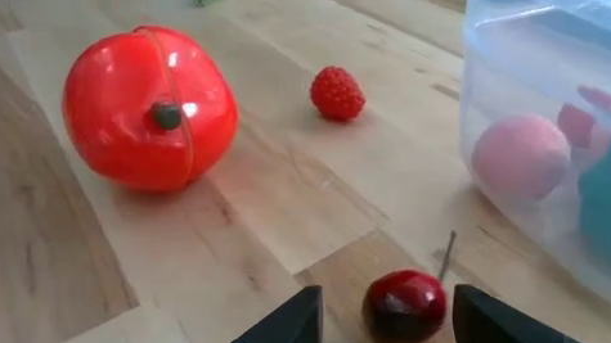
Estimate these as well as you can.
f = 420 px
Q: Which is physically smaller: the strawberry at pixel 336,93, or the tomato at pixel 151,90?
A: The strawberry
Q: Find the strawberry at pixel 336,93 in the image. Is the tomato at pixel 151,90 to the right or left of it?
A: Left
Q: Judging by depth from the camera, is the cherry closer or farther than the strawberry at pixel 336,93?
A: Closer
